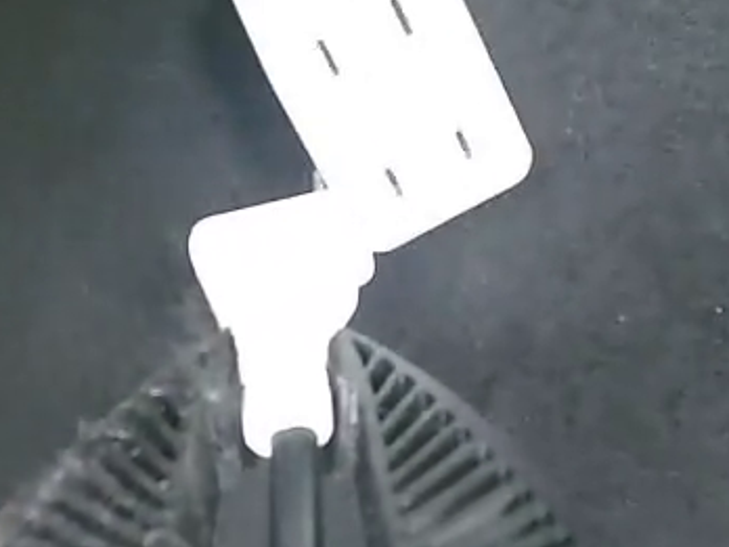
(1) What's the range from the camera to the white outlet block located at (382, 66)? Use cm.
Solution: 12.5 cm.
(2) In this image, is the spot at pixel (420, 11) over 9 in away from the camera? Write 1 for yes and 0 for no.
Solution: 0
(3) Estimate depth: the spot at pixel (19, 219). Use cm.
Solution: 16.3 cm.
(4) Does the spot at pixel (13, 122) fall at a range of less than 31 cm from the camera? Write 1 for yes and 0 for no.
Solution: 1
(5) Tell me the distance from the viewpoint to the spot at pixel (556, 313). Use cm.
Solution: 17.8 cm.
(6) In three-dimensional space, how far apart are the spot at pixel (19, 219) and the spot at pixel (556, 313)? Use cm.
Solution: 9.8 cm.
